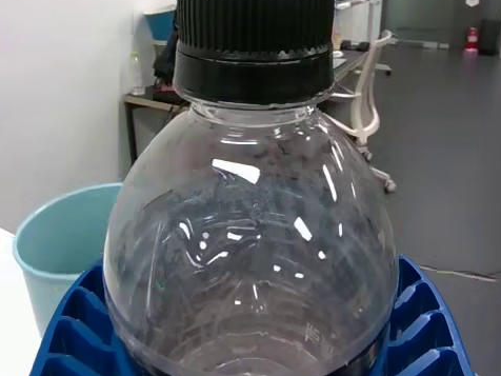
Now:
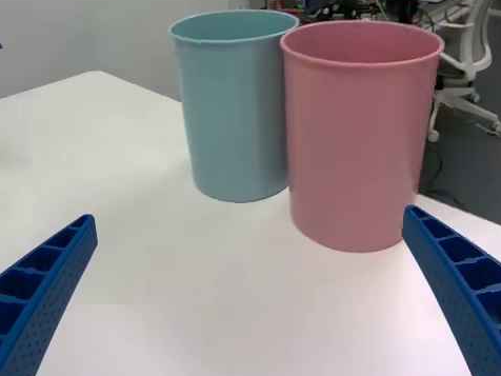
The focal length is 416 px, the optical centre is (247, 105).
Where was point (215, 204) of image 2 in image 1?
out of view
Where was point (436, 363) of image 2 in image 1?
out of view
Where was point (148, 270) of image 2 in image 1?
out of view
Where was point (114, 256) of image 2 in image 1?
out of view
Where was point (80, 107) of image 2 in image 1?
out of view
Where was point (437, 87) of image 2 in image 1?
hidden
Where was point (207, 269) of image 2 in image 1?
out of view
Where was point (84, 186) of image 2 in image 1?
out of view
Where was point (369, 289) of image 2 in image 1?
out of view
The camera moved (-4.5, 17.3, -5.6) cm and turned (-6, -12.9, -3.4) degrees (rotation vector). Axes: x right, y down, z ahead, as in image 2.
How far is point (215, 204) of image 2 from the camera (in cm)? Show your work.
Match in image 1: out of view, so can't triangulate
Depth ≈ 54.8 cm
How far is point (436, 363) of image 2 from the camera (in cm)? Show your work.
Match in image 1: out of view, so can't triangulate
Depth ≈ 34.0 cm
